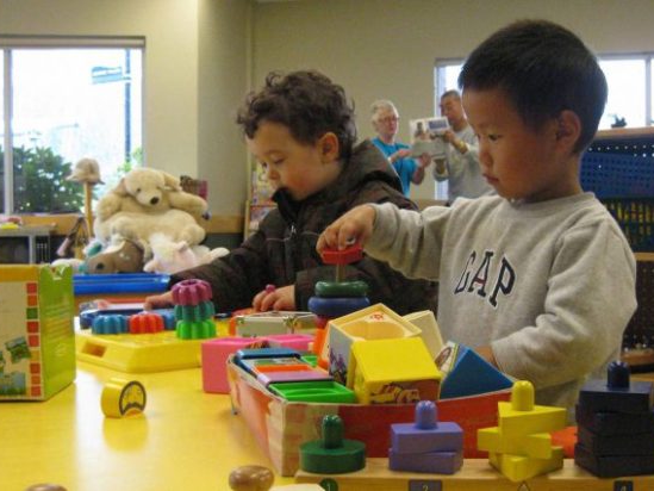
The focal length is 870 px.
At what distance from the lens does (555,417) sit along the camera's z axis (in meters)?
0.52

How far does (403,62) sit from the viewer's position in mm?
5798

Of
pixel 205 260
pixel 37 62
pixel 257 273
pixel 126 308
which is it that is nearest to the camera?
pixel 126 308

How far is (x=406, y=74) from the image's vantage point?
5785mm

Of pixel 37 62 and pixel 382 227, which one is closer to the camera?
pixel 382 227

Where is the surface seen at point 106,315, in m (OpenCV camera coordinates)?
(-0.31, 0.10, 1.25)

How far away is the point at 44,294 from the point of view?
2.91ft

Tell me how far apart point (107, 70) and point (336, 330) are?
5.06 m

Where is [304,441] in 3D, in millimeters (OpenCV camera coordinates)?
(-14, 123, 549)

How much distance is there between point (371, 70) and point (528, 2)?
3.67 feet

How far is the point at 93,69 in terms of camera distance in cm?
542

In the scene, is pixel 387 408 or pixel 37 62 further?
pixel 37 62

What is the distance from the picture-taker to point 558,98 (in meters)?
0.96

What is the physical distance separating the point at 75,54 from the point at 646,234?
388 centimetres

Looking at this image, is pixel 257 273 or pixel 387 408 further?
pixel 257 273

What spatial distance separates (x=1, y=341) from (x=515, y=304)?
54 cm

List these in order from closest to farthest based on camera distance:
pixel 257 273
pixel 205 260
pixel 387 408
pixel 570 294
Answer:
pixel 387 408 → pixel 570 294 → pixel 257 273 → pixel 205 260

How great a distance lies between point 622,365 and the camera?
0.51 meters

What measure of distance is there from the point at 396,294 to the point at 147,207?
2.43 meters

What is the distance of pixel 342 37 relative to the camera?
5.87m

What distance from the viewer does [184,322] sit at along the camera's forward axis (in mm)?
1096

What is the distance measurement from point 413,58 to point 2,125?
2.65 m

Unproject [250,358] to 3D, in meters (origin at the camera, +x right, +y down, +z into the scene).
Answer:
(-0.06, 0.09, 0.74)
